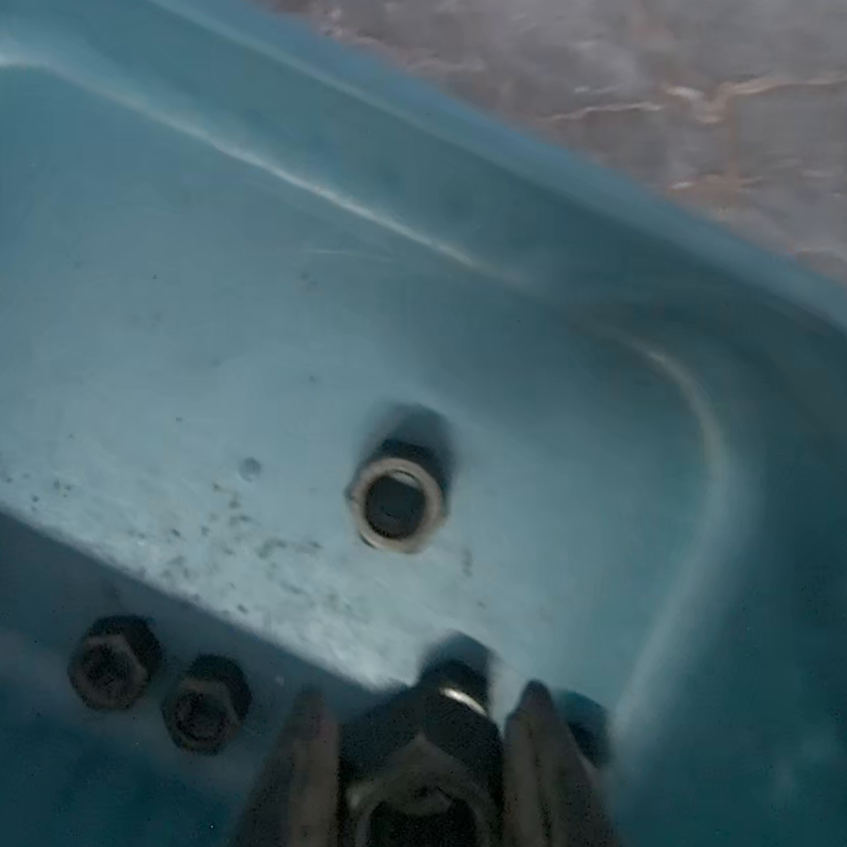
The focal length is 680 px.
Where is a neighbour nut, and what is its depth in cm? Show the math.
Pixel: (207, 707)
Edges: (177, 686), (240, 725)
Span in pixels = √((240 - 177)² + (725 - 686)²) = 74 px
Real span ≈ 1.7 cm
Distance from the camera = focal length × real span / span in pixels = 680 × 1.7 / 74 = 15.6 cm
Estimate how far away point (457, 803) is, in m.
0.086
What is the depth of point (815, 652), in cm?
12.5
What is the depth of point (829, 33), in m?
0.145
